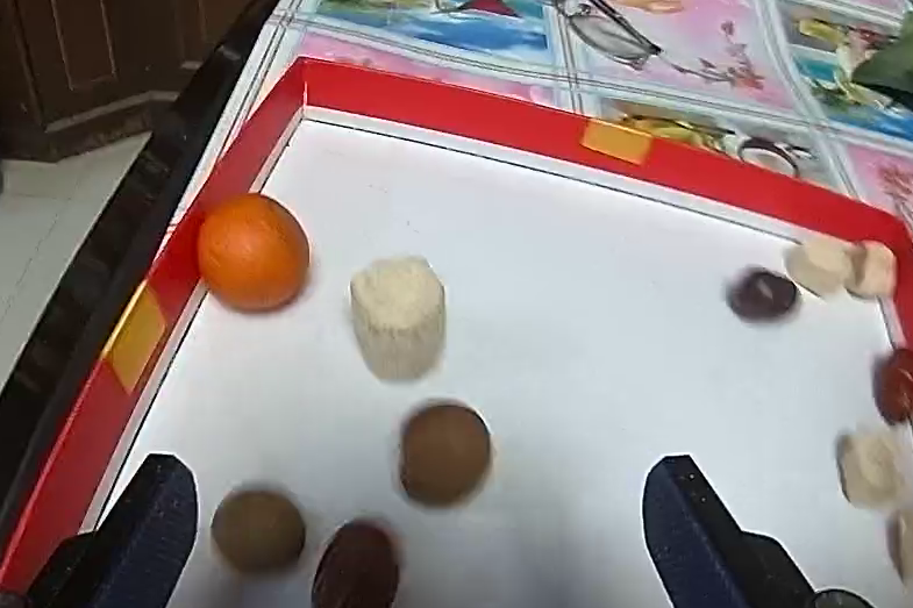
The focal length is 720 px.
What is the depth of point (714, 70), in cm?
35.4
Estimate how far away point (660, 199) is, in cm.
25.7
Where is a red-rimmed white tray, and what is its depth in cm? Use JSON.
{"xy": [546, 138], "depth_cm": 25.3}
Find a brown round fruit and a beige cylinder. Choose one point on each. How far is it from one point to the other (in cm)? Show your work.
Brown round fruit: at (447, 455), depth ~ 15.9 cm
Beige cylinder: at (397, 301), depth ~ 17.8 cm
Offset in the image plane ~ 3.6 cm
Depth offset = 17.8 - 15.9 = 1.9 cm
Straight-line distance = sqrt(offset in the image plane**2 + depth offset**2) = sqrt(3.6**2 + 1.9**2) = 4.1 cm
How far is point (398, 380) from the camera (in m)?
0.191
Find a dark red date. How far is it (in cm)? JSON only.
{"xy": [356, 577], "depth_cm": 14.1}
